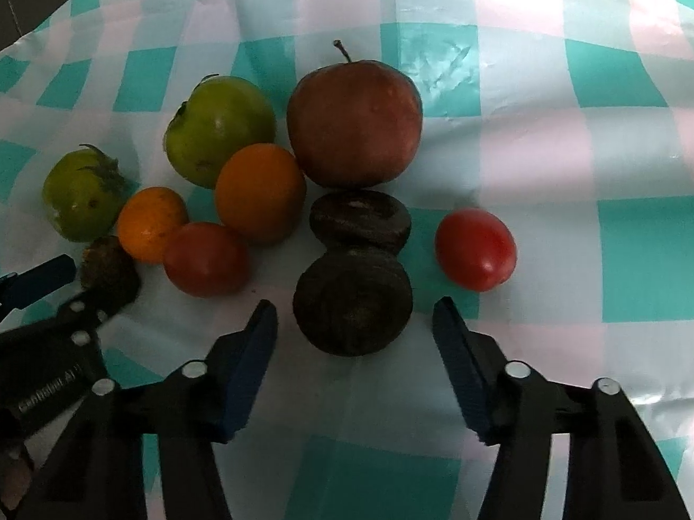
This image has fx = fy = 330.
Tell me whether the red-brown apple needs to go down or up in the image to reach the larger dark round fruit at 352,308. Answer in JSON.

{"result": "down"}

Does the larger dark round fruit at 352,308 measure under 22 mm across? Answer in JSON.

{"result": false}

